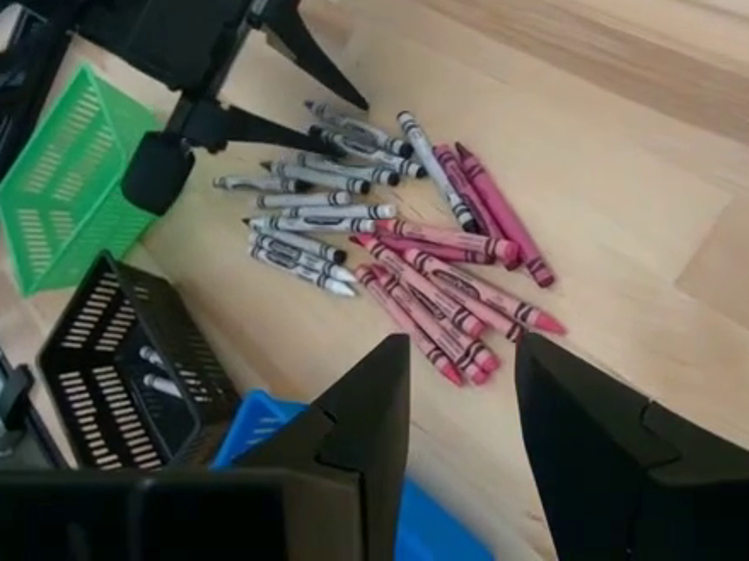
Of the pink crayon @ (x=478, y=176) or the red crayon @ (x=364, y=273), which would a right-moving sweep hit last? the pink crayon
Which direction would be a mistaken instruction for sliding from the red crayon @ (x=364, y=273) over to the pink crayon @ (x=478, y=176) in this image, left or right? left
